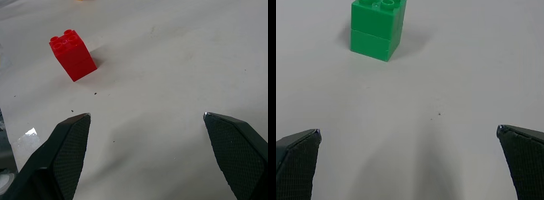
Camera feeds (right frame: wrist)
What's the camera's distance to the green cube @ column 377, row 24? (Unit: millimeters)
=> Its depth is about 191 millimetres.
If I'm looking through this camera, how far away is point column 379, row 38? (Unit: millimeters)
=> About 198 millimetres from the camera.
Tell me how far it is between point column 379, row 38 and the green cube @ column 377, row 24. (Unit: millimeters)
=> I get 11 millimetres.
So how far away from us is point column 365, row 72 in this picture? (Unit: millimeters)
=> Maybe 201 millimetres.
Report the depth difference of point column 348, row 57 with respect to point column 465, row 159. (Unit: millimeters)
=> About 59 millimetres.
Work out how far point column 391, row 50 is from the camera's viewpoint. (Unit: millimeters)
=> Depth: 213 millimetres.
